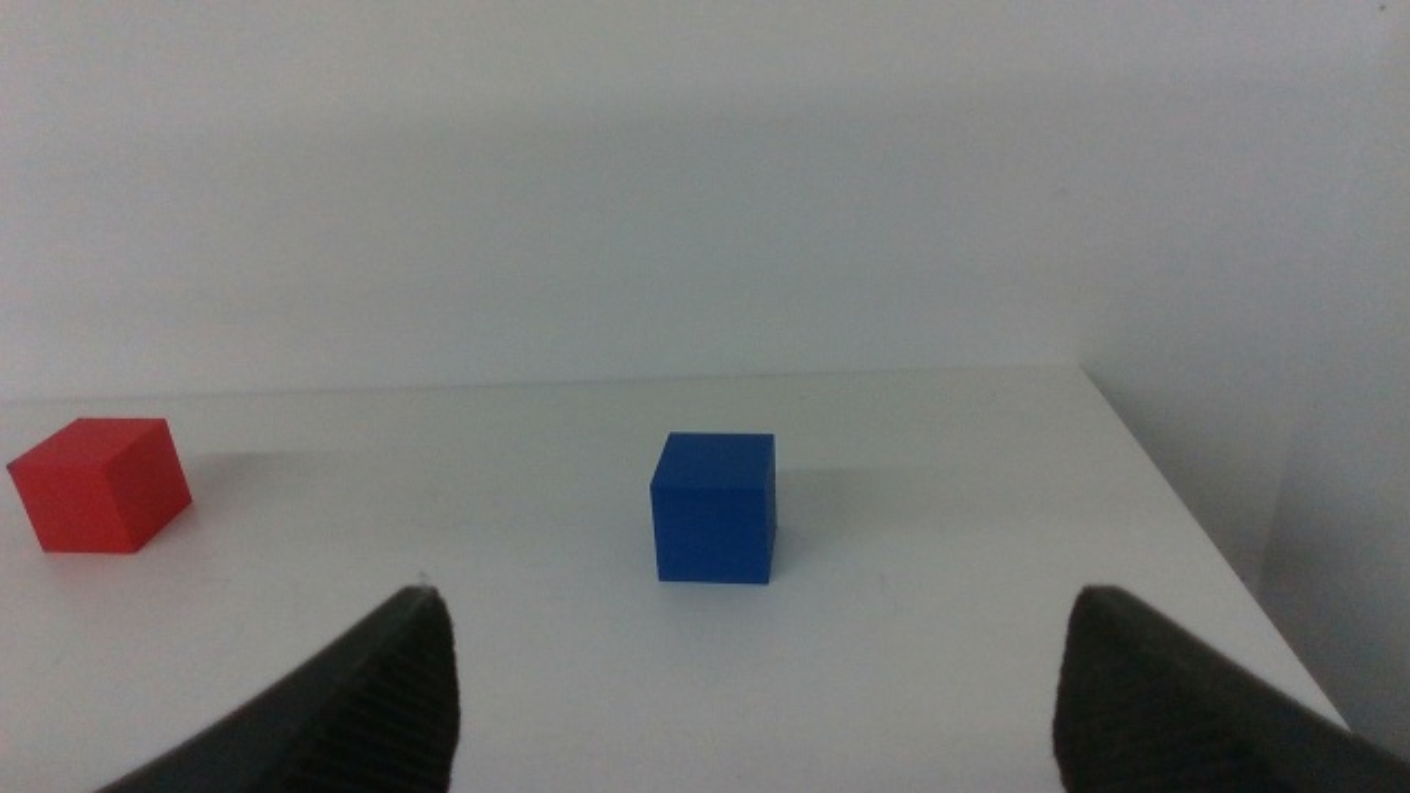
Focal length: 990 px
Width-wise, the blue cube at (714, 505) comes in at 5.2 cm.
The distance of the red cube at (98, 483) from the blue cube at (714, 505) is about 30.5 cm.
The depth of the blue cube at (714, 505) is 42.6 cm.
